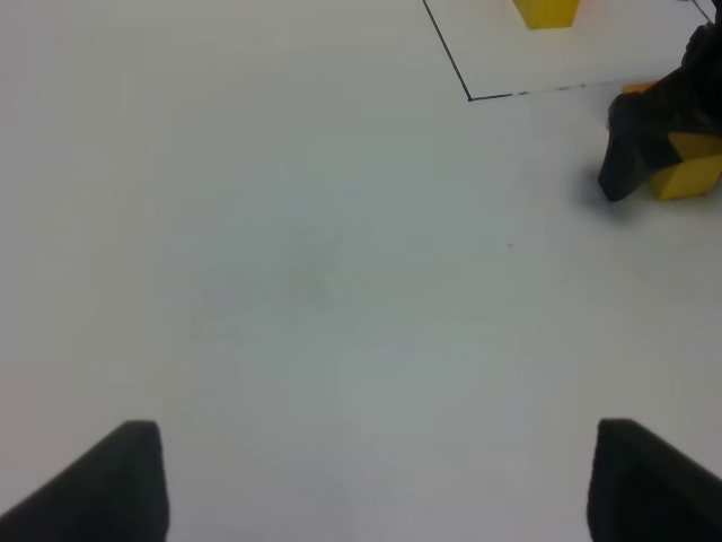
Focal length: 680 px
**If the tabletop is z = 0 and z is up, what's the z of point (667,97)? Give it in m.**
0.09

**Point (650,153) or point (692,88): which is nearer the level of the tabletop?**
point (650,153)

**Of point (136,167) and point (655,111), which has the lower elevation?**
point (136,167)

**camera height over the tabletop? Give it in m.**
0.35

